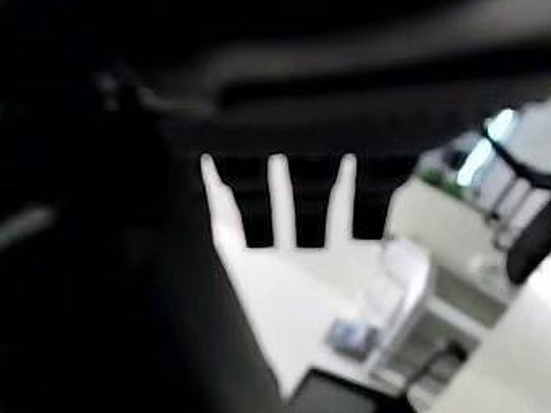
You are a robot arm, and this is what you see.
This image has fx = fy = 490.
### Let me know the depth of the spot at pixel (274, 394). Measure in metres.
Depth: 0.084 m.

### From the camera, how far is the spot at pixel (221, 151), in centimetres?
Approximately 7.7 cm.

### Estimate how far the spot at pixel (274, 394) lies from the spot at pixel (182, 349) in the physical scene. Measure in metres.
Around 0.025 m, point to point.

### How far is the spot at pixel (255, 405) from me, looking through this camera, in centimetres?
The depth is 7.7 cm.

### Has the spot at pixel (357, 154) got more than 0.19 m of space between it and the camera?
No

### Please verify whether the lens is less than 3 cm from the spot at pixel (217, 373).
No

